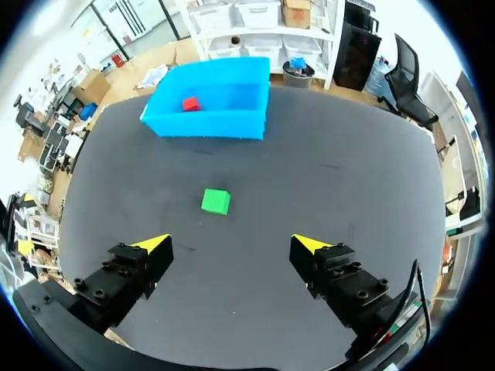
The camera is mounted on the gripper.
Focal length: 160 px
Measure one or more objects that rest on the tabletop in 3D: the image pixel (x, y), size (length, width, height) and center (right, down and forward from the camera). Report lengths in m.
green cube: [216, 201], [0.033, 0.031, 0.029], [-0.042, 0.025, 0.226] m

